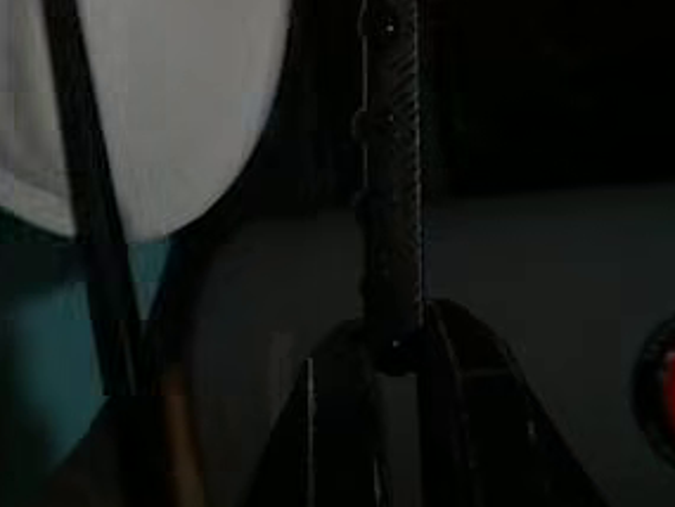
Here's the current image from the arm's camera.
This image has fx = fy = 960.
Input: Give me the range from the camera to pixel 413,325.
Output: That's 100 mm.
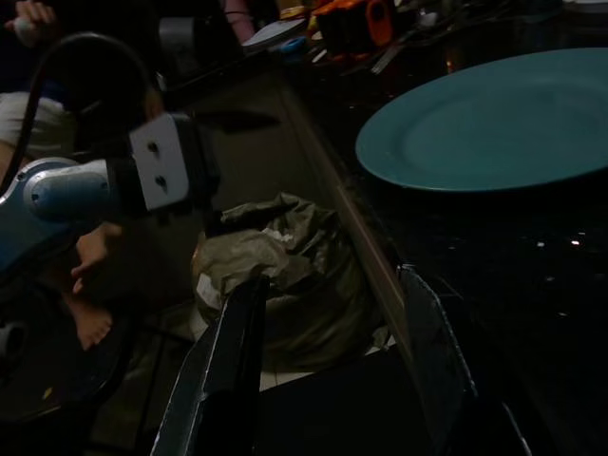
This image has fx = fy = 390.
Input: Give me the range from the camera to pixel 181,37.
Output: That's 1025 mm.
